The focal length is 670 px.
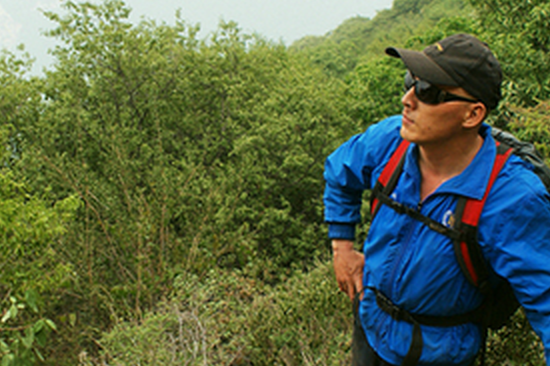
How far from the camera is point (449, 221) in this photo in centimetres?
243

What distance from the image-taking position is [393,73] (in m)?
27.8

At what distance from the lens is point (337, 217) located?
9.79ft

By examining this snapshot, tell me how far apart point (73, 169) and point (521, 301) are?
16.3 meters

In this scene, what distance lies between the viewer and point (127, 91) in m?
21.1

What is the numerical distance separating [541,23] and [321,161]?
672cm

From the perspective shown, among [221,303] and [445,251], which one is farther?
[221,303]

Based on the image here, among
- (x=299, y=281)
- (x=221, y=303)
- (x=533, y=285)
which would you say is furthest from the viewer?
(x=299, y=281)

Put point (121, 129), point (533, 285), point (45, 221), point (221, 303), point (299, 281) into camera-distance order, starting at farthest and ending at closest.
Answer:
1. point (121, 129)
2. point (45, 221)
3. point (299, 281)
4. point (221, 303)
5. point (533, 285)

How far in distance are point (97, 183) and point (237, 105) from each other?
644cm

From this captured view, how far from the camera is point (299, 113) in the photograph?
20.8 metres

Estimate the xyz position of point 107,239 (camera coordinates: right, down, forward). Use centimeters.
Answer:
(-388, 130, 1518)

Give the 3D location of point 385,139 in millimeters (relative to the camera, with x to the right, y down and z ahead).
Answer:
(423, -178, 2790)

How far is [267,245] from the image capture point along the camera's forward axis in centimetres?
1853

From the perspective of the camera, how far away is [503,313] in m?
2.58

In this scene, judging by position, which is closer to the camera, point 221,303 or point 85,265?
point 221,303

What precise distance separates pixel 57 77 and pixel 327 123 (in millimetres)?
8678

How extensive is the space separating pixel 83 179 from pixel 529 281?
15668mm

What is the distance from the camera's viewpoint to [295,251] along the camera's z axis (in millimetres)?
18608

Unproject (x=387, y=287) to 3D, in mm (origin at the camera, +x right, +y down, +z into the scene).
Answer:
(394, 377, 2581)

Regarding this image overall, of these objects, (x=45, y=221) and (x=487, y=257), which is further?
(x=45, y=221)

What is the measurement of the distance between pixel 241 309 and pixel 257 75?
17260mm

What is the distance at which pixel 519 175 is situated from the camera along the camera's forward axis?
239cm
